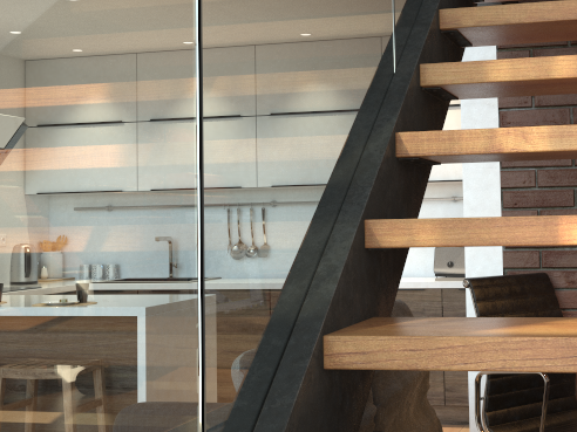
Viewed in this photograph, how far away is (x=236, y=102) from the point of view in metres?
1.39

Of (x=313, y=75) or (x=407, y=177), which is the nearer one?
(x=313, y=75)

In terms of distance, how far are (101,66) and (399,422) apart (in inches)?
72.0

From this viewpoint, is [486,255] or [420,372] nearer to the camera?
[420,372]

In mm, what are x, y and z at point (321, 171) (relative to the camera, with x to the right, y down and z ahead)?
(56, -75, 1746)

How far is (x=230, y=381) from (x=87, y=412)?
1.16 feet

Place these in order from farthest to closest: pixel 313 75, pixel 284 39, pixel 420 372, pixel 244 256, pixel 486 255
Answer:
1. pixel 486 255
2. pixel 420 372
3. pixel 313 75
4. pixel 284 39
5. pixel 244 256

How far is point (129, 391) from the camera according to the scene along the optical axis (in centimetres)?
111

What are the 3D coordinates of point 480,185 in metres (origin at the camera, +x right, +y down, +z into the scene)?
(0.80, -0.13, 4.30)

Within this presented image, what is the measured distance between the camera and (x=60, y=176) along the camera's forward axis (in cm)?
98

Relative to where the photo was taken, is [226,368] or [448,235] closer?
[226,368]

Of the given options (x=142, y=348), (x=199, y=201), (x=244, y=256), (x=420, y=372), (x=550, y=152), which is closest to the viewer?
(x=142, y=348)

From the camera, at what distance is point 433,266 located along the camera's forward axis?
22.3 ft

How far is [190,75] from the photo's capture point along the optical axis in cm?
126

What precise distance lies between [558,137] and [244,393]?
2.91ft

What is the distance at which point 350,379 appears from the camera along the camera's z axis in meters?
1.72

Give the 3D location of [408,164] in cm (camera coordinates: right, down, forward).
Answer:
(25, -11, 218)

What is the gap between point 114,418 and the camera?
1.08 m

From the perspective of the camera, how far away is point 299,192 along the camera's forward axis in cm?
163

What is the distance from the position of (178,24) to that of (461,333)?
656mm

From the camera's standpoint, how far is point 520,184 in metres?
4.24

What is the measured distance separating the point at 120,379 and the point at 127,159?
0.74 feet
